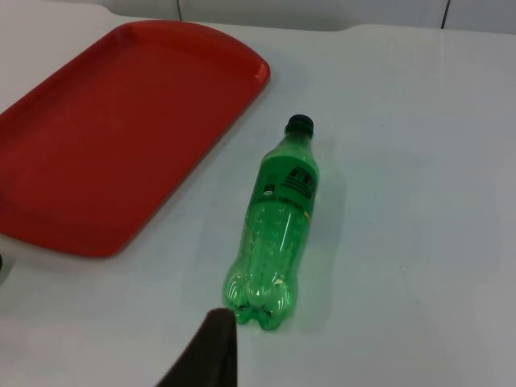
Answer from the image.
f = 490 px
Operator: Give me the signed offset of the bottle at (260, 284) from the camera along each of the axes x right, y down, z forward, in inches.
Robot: (0.1, 2.5, 15.8)
